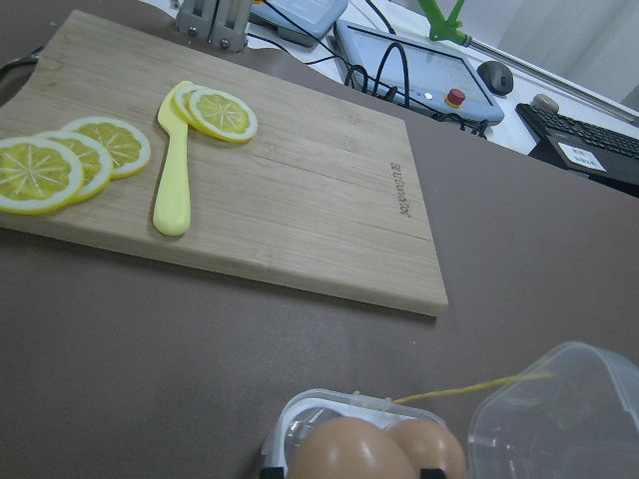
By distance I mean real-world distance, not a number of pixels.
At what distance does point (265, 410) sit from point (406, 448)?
0.082 m

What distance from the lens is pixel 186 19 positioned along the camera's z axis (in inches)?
17.98

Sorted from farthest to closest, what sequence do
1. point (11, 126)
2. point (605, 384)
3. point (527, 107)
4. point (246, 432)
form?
point (527, 107) > point (11, 126) > point (246, 432) > point (605, 384)

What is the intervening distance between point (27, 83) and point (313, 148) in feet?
0.711

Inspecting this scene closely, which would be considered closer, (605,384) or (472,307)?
(605,384)

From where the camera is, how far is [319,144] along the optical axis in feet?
1.348

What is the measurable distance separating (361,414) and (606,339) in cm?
29.1

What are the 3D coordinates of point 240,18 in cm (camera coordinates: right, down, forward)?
(-7.8, -22.0, 45.6)

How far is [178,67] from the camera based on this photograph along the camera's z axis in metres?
0.405

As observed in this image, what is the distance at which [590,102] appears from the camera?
1210 millimetres

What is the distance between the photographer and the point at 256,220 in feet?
1.059

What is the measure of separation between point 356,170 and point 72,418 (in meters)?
0.281

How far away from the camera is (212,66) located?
1.399 feet

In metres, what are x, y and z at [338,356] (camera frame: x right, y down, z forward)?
(0.012, 0.073, 0.295)

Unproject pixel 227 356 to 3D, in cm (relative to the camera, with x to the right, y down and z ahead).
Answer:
(-5.3, 6.6, 26.7)

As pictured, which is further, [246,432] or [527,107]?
[527,107]

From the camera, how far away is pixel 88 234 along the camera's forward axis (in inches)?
10.67

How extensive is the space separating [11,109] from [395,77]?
1.812 ft

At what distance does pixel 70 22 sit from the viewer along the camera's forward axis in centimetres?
39.1

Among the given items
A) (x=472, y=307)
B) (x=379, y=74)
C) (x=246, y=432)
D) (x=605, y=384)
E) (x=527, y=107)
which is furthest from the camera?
(x=527, y=107)

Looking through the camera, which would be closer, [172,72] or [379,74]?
[172,72]

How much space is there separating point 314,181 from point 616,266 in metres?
0.356

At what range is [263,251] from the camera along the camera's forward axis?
0.307m
